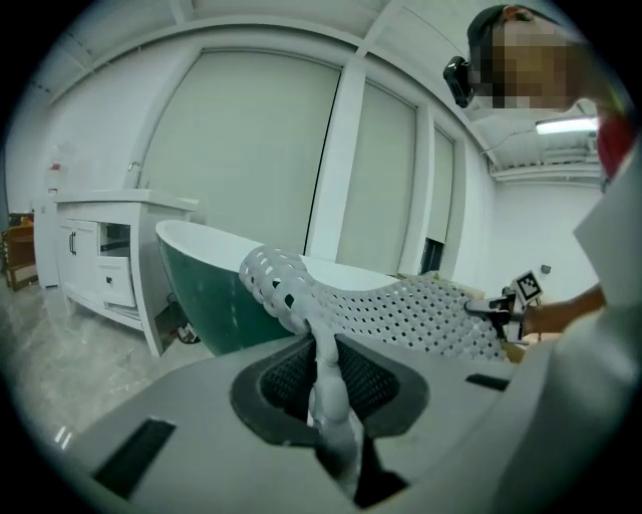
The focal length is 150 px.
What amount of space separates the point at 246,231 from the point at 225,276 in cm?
89.1

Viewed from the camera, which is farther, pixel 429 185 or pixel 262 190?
pixel 429 185

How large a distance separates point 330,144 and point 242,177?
70.2cm

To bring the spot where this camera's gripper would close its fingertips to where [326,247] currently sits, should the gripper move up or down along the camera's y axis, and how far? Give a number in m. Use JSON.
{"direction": "up", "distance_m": 0.128}

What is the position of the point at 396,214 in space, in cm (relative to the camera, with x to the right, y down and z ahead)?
(75.1, -43.4, 140.1)

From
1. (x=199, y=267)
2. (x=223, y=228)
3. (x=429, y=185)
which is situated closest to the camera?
(x=199, y=267)

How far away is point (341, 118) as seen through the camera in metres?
0.953

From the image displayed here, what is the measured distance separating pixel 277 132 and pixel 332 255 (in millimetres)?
1080

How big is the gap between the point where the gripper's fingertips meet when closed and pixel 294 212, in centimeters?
112.1

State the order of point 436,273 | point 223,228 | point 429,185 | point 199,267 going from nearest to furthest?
point 199,267
point 436,273
point 223,228
point 429,185

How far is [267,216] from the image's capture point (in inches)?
42.62

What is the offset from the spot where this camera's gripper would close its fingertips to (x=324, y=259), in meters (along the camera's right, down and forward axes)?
(0.012, -0.039, 1.012)

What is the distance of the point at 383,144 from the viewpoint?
4.012 ft

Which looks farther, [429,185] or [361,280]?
[429,185]

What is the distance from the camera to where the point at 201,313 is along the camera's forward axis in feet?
1.040

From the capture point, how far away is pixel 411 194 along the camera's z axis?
1408 millimetres

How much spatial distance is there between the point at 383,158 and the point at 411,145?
19.70 inches

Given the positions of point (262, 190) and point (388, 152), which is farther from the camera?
point (388, 152)

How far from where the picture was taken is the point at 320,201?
1036 millimetres

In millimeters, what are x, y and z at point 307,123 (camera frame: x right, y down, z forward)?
(-119, -1107, 1012)

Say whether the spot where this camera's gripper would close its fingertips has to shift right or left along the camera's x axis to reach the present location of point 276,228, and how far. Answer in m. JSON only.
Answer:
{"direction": "left", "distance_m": 0.355}

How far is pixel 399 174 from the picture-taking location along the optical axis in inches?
52.34

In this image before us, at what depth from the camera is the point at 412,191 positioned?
1.396 meters

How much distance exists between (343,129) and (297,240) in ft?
3.185

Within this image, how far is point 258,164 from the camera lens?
98.7 cm

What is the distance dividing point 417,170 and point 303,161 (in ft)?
3.964

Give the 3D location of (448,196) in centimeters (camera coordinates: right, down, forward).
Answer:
(169.5, -81.9, 159.3)
